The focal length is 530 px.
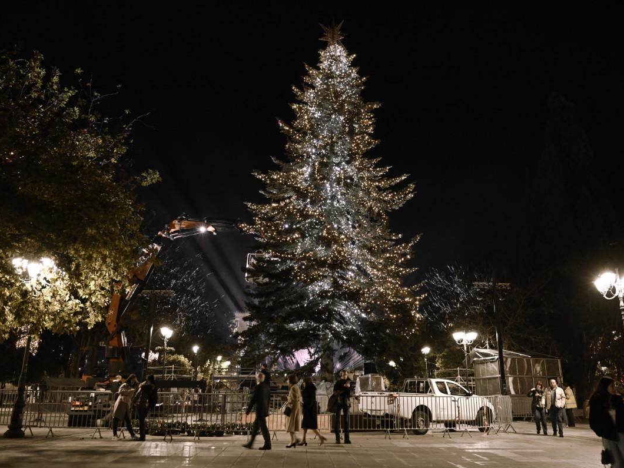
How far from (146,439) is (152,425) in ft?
4.84

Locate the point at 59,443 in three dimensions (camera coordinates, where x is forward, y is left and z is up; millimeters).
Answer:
(12530, 5801, -4827)

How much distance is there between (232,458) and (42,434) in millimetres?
8163

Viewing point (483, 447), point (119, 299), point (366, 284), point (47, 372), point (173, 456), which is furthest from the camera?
point (47, 372)

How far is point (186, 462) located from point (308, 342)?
44.3 feet

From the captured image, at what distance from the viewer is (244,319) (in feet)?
78.2

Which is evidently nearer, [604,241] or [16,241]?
[16,241]

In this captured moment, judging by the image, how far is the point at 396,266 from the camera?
24.4m

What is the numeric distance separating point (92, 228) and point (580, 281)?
3421 cm

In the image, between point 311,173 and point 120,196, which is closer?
point 120,196

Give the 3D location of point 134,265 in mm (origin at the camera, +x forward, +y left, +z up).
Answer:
(14597, 4787, -858)

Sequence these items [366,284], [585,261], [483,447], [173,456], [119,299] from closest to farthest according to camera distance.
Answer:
1. [173,456]
2. [483,447]
3. [119,299]
4. [366,284]
5. [585,261]

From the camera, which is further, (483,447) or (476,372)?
(476,372)

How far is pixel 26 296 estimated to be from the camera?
13675mm

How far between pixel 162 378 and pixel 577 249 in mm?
31515

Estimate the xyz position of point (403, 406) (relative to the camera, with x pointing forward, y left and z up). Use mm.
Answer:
(15876, -2750, -5171)

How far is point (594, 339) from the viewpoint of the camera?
33526 mm

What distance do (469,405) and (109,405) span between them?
37.9 ft

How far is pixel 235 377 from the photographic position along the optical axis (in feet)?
88.5

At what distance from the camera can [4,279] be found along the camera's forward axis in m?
12.5

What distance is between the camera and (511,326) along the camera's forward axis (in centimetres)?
3667

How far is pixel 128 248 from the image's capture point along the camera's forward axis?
14.3 meters

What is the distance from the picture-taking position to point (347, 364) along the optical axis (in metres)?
36.5
